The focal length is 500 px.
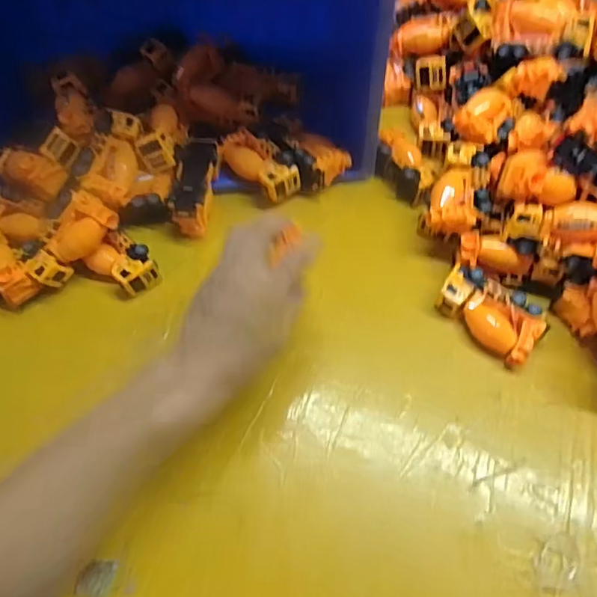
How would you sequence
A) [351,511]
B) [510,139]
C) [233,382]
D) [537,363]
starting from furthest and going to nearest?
[510,139]
[537,363]
[351,511]
[233,382]

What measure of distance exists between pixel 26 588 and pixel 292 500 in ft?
0.666

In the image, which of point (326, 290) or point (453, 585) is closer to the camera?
point (453, 585)

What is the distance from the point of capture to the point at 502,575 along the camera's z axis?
0.394 meters

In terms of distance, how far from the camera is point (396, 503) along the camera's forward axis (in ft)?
1.397

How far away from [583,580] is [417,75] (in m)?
0.570

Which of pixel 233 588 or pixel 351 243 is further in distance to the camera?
pixel 351 243

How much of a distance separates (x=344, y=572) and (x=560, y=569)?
0.169 meters

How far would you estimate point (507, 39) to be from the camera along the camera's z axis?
0.567 m

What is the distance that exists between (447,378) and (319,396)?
0.125m

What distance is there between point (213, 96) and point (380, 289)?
31.4 cm

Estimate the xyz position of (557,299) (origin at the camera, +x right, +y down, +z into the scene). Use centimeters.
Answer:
(26.1, 0.1, 50.6)

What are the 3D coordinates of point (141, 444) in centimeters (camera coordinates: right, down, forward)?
(-11.3, 10.4, 36.1)

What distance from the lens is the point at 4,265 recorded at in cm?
51.5

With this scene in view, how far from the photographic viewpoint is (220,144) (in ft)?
1.966

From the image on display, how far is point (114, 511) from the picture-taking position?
0.360 meters

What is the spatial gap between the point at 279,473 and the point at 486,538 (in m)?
0.177

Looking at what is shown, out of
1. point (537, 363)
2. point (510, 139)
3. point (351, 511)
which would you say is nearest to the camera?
point (351, 511)

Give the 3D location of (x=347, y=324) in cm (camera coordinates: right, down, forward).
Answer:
(5.1, 2.7, 52.1)

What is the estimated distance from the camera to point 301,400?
18.61 inches

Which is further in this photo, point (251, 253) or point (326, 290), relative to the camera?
point (326, 290)

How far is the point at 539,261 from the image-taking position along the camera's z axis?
504 mm

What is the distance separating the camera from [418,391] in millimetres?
478
